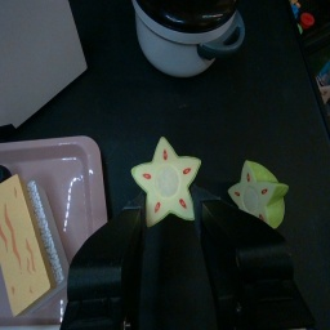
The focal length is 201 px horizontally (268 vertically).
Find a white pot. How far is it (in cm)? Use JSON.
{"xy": [187, 32], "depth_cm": 19.9}
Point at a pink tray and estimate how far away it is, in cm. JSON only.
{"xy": [57, 161], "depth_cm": 20.3}
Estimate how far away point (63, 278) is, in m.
0.155
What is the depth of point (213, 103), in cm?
24.3
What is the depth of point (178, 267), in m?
0.181
